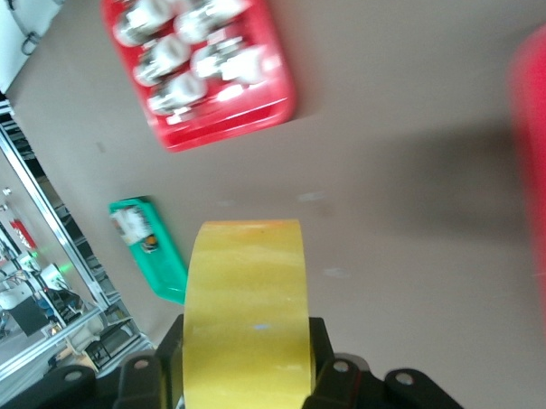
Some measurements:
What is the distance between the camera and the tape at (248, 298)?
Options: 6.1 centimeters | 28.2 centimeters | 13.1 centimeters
13.1 centimeters
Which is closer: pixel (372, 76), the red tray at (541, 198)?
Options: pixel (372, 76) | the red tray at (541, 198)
the red tray at (541, 198)
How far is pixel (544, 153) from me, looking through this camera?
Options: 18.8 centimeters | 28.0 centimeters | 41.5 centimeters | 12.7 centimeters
28.0 centimeters
